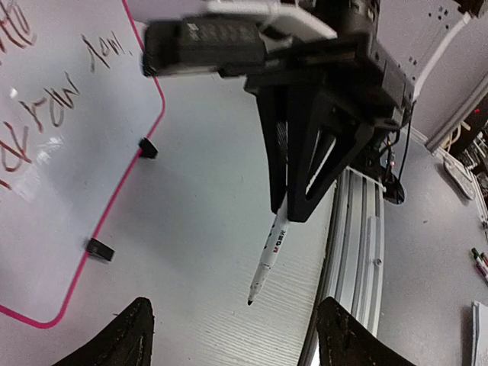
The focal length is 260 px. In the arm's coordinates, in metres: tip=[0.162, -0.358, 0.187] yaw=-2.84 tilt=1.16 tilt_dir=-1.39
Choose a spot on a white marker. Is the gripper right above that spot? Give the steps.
White marker: at (280, 225)
Going straight down, the gripper lands at: (190, 339)
Offset right in the picture ≈ 0.034 m
Offset up in the picture ≈ 0.058 m
Picture right, in the arm's axes = (cos(yaw), sin(yaw)) = (cos(-2.84), sin(-2.84)) = (-0.955, -0.297)
Picture up, in the arm's axes = (-sin(yaw), cos(yaw)) = (0.297, -0.955)
Move = offset right * picture right + offset up * picture up = 0.034 * (-0.955, -0.297) + 0.058 * (0.297, -0.955) = (-0.015, -0.065) m
Target = tip + move = (0.162, -0.358) + (-0.015, -0.065) = (0.147, -0.423) m
Length of the move = sqrt((-0.015)^2 + (-0.065)^2) = 0.067 m
Lined up (within 0.02 m)? 0.067 >= 0.02, so no
